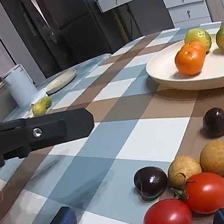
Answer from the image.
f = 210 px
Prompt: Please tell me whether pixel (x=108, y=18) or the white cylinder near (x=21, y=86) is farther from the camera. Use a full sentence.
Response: Between pixel (x=108, y=18) and the white cylinder near (x=21, y=86), the more distant from the lens is pixel (x=108, y=18).

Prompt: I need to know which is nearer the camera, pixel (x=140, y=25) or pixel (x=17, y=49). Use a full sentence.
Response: Of pixel (x=140, y=25) and pixel (x=17, y=49), the lower depth value goes to pixel (x=140, y=25).

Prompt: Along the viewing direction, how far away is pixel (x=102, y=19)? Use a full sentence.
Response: In this image, the depth of pixel (x=102, y=19) is roughly 6.9 feet.

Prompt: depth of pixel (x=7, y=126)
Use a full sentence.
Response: Pixel (x=7, y=126) appears at a camera distance of 0.3 feet.

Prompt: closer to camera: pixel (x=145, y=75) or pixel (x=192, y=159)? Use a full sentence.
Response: Checking pixel (x=145, y=75) against pixel (x=192, y=159), the one with less depth is pixel (x=192, y=159).

